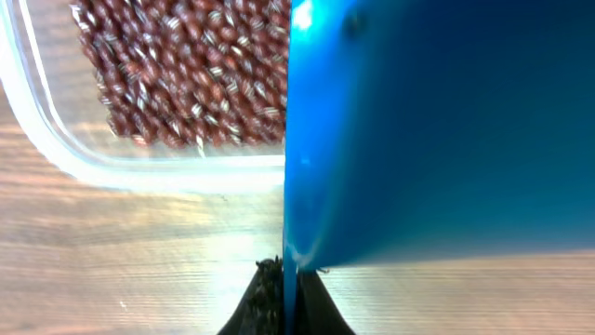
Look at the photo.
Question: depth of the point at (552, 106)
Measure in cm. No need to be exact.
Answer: 16 cm

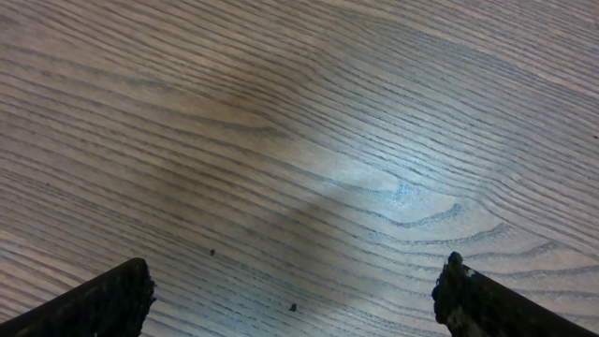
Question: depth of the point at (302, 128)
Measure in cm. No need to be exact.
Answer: 18 cm

